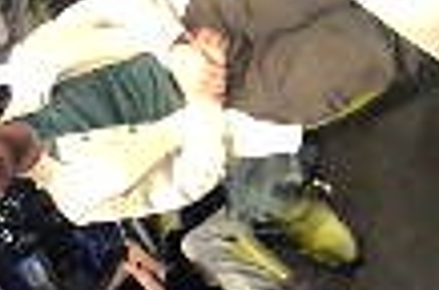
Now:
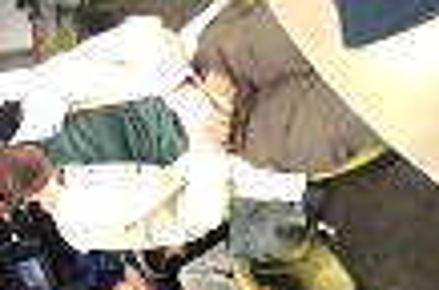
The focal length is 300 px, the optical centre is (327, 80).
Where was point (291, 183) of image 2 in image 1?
[291, 133]
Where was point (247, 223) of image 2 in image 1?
[245, 184]
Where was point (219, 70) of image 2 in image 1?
[212, 25]
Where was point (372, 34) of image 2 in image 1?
out of view
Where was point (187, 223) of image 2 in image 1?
[185, 187]
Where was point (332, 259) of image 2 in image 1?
[329, 215]
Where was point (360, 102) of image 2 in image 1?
[381, 4]
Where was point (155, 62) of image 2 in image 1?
[143, 22]
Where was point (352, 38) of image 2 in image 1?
out of view
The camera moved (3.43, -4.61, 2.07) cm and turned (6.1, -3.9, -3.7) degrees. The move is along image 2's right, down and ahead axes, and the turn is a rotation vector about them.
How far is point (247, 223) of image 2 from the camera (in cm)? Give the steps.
Match in image 1: (245, 184)
Lens distortion: too large to triangulate
Depth by eye ≈ 114.6 cm
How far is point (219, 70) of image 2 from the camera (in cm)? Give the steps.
Match in image 1: (212, 25)
Lens distortion: too large to triangulate
Depth by eye ≈ 62.7 cm
